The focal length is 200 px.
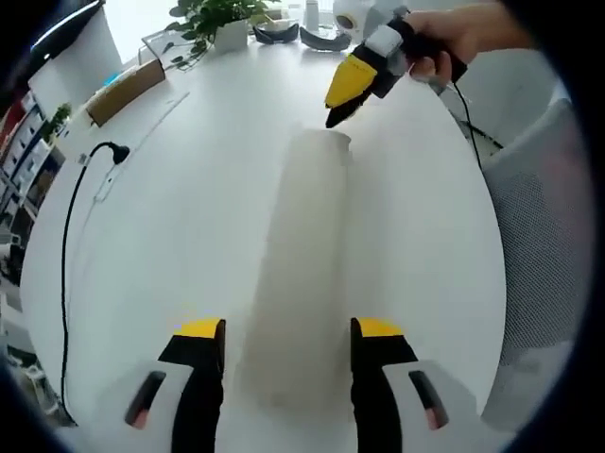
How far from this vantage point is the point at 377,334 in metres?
0.083

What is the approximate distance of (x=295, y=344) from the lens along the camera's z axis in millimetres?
131

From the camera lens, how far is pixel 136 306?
0.140 metres

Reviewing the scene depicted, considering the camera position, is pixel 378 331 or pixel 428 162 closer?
pixel 378 331

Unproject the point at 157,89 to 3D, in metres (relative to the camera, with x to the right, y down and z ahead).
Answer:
(-0.429, -0.433, 0.386)

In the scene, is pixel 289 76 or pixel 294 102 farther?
pixel 289 76

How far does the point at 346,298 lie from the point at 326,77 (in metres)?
0.397

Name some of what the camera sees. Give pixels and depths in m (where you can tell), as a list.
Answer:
- potted plant [219,19]
- long pale cutlery case [301,274]: 0.155 m
- black cable [64,264]

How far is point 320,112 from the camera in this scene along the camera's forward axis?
249 mm

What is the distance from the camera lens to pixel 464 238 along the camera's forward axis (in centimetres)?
16.3

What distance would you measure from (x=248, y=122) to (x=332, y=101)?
0.158 meters

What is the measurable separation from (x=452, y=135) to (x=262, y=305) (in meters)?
0.390

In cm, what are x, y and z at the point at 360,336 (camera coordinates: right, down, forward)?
(3.1, 5.2, 8.4)

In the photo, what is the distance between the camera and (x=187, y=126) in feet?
0.825

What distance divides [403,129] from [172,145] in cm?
33.9

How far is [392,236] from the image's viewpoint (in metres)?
0.167

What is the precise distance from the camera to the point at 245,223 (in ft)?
0.576

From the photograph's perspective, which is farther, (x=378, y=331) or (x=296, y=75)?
(x=296, y=75)
